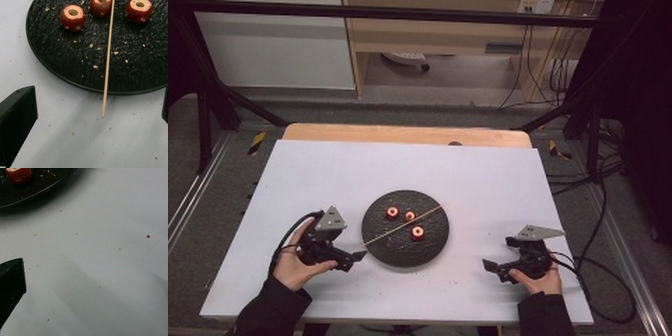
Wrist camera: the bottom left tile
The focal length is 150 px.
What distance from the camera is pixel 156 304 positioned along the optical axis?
0.100 m

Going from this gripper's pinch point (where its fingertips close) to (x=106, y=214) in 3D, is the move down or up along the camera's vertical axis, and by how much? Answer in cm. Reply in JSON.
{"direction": "up", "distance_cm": 4.5}

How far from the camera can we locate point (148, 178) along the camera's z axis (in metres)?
0.170

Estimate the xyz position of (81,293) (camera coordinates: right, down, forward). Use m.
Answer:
(-0.002, 0.031, 0.114)

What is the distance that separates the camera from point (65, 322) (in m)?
0.105

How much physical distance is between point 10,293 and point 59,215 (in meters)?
0.112

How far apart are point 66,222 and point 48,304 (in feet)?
0.272

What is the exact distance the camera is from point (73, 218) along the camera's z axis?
160 mm

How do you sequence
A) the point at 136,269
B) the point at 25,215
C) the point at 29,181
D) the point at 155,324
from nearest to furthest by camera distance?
the point at 155,324 → the point at 136,269 → the point at 25,215 → the point at 29,181

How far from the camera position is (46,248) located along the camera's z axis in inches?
5.72

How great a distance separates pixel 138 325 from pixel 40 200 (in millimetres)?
170

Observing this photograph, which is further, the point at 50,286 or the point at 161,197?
the point at 161,197

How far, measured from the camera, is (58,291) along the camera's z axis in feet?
0.391

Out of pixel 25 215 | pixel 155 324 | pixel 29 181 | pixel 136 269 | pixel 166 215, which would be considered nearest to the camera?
pixel 155 324

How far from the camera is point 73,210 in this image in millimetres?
167

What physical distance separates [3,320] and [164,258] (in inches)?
4.40

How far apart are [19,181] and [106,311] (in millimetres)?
184

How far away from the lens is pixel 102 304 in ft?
0.350

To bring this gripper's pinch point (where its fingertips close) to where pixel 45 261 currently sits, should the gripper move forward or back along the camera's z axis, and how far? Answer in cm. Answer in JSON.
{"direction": "forward", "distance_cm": 2.5}

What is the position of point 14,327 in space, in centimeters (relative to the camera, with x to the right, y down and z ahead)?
(-5.1, 5.5, 11.0)

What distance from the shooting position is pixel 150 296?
0.338ft

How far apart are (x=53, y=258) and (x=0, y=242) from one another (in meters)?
0.070

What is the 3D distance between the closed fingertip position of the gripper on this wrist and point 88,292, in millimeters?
24

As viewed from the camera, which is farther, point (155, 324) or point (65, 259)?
point (65, 259)

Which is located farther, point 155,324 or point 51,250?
point 51,250

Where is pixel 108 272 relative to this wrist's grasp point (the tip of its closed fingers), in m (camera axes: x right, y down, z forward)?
(0.010, 0.010, 0.007)

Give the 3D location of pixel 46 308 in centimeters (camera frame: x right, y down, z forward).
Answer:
(-2.8, 4.2, 11.4)
